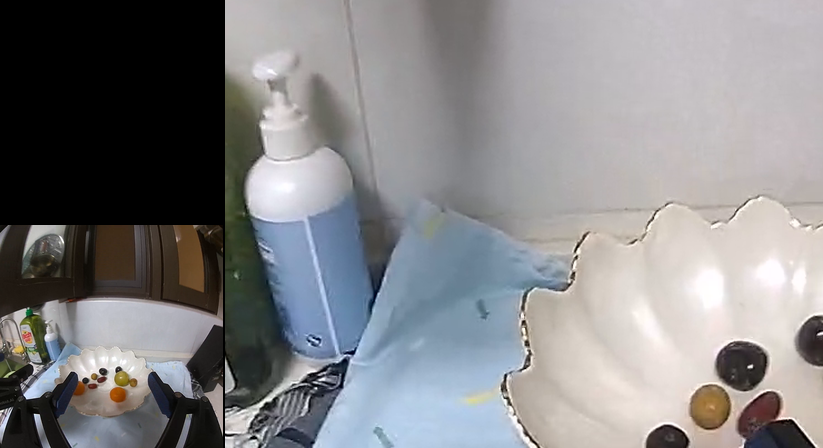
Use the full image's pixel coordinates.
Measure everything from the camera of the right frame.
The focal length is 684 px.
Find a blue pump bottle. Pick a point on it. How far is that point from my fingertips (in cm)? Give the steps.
Where the fingertips would meet: at (458, 408), depth ≈ 13.1 cm
Blue pump bottle: at (309, 243), depth ≈ 35.9 cm
Forward = object depth − fingertip depth = 35.9 − 13.1 = 22.8 cm
Right of the fingertips ≈ -8.0 cm
Down from the fingertips ≈ -2.8 cm
Straight-line distance = √(forward² + right² + down²) = √(22.8² + (-8.0)² + (-2.8)²) = 24.3 cm
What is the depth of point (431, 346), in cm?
41.1
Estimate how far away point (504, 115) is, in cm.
39.7
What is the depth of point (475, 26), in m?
0.370
